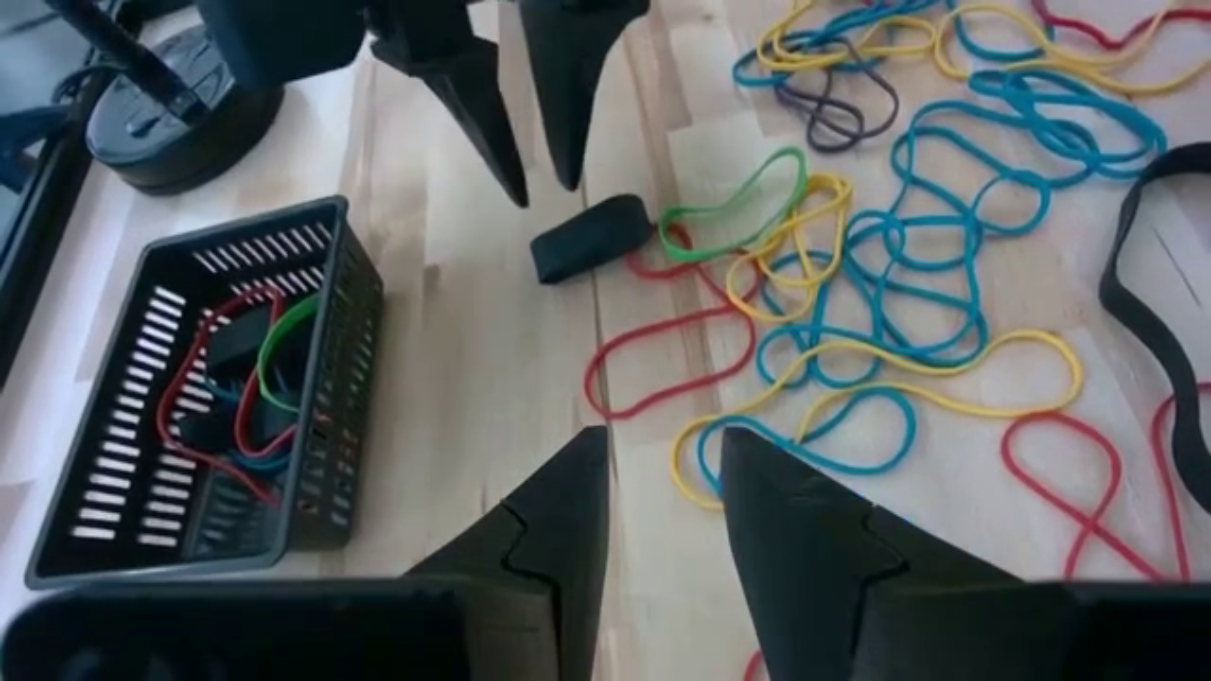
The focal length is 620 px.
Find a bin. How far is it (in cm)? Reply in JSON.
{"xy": [199, 407], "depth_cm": 28.8}
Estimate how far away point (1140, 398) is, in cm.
19.9
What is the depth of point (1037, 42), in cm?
26.5
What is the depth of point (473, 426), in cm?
26.1
